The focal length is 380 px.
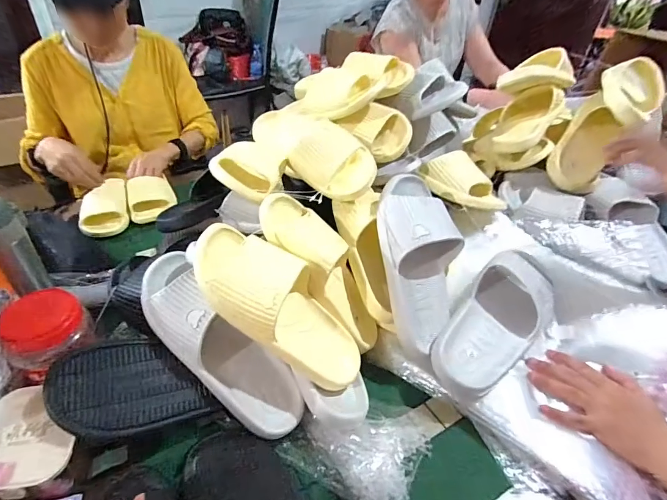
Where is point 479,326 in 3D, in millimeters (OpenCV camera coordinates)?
(196, 105, 545)

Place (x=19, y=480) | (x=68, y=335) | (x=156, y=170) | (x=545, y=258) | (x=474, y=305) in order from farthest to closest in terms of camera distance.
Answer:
(x=156, y=170)
(x=545, y=258)
(x=474, y=305)
(x=68, y=335)
(x=19, y=480)

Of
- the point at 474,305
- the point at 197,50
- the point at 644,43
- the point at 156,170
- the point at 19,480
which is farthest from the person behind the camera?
the point at 197,50

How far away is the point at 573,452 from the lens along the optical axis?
1.501 ft

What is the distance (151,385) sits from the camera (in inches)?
17.24

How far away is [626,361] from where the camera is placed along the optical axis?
0.551 meters

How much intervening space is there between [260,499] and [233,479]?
0.121ft

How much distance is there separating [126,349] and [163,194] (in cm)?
49.3

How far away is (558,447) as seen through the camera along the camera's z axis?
460 millimetres

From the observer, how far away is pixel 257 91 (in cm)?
245.0

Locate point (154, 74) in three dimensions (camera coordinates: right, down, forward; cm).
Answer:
(-46.5, -45.2, 93.5)

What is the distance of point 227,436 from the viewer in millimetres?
462

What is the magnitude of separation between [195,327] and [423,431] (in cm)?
30.5

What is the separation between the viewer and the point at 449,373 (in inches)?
19.33

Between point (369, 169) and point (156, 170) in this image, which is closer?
point (369, 169)

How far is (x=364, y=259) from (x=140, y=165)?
604 mm

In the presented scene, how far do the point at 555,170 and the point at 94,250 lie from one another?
888 mm

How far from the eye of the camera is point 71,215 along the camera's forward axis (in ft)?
2.640

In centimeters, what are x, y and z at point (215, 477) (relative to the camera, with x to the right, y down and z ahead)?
(-13.1, 24.9, 40.4)

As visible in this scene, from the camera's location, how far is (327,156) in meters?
0.576

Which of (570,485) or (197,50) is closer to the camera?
(570,485)

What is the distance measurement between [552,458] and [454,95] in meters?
0.599
